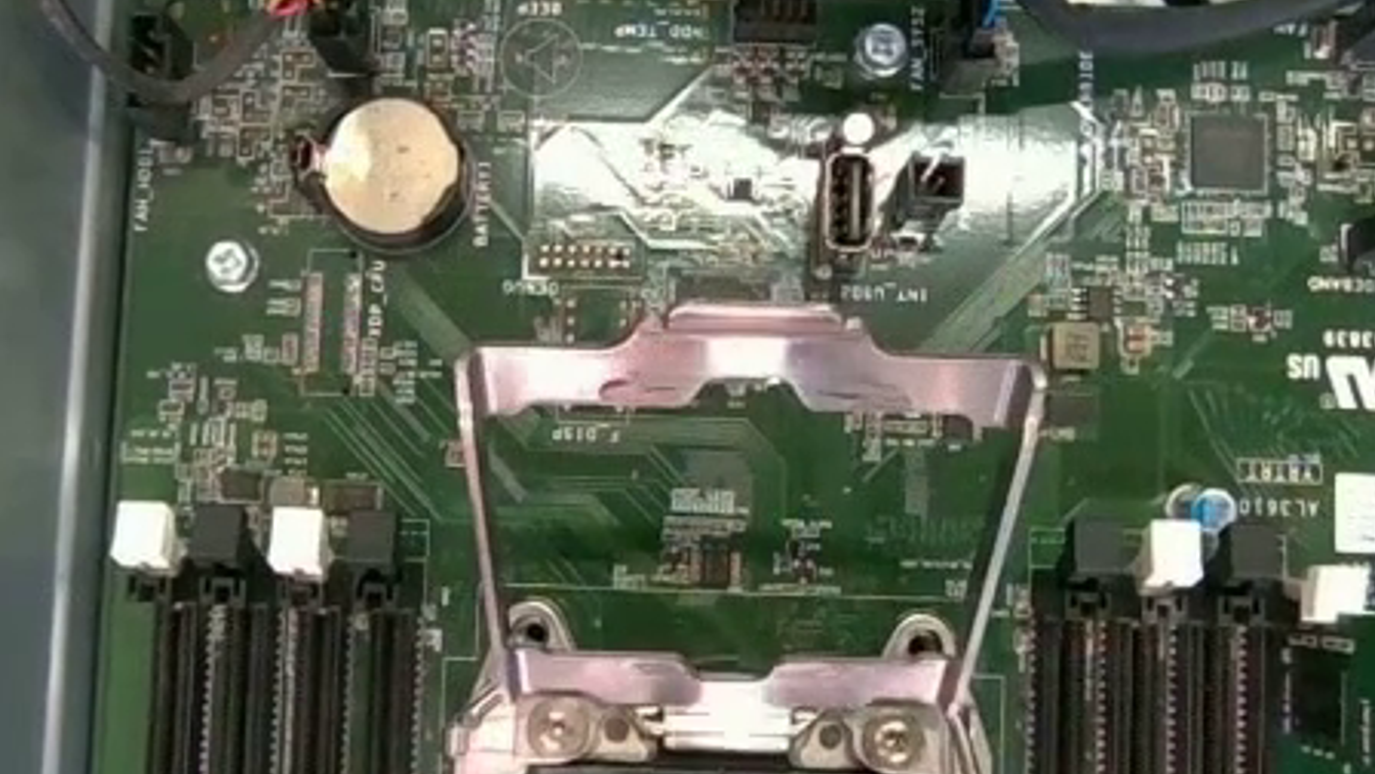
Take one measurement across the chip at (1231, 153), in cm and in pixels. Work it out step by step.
Actual size ≈ 1.1 cm
Opposite edges: (1189, 153), (1266, 153)
Size in the image = 1266 - 1189 = 77 px
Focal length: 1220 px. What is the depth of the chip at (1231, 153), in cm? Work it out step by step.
Distance from the camera = focal length * actual size / size in the image = 1220 * 1.1 / 77 = 17.4 cm
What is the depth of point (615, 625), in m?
0.174
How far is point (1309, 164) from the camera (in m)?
0.179
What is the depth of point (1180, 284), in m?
0.178
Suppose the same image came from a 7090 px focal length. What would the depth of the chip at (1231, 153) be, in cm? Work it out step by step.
Distance from the camera = focal length * actual size / size in the image = 7090 * 1.1 / 77 = 101.3 cm
